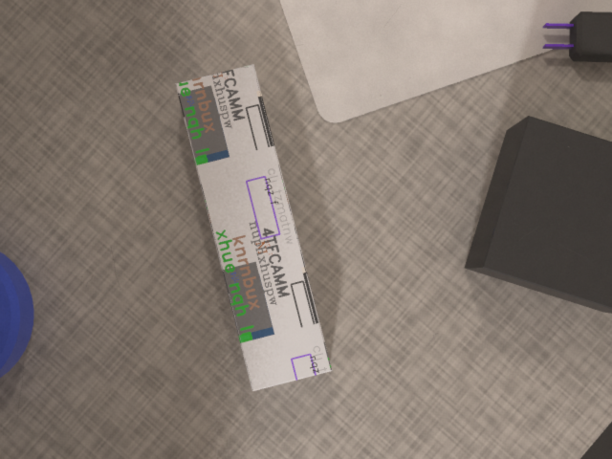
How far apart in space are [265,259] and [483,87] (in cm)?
17.6

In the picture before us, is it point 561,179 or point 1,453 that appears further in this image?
point 1,453

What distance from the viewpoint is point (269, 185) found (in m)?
0.51

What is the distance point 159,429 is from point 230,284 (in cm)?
10.8

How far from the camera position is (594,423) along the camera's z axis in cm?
54.7

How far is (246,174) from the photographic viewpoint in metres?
0.51

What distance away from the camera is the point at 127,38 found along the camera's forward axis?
0.56 m

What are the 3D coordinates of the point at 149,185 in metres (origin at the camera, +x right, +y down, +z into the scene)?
(-0.097, -0.027, 0.552)

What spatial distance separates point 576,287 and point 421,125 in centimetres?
13.8

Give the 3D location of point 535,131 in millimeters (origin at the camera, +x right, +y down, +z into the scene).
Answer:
(129, -55, 500)

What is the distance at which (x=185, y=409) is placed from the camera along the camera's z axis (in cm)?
54.6

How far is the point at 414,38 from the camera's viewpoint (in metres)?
0.56

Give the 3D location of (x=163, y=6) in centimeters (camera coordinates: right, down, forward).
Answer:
(-8.9, -13.9, 55.7)

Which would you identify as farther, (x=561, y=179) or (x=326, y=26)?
(x=326, y=26)

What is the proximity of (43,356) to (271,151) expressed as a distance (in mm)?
189

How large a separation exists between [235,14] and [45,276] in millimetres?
200

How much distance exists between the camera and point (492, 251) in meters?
0.50

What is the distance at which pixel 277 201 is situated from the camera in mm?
513

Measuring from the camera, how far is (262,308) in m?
0.51

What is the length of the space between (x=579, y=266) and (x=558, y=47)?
0.14 m
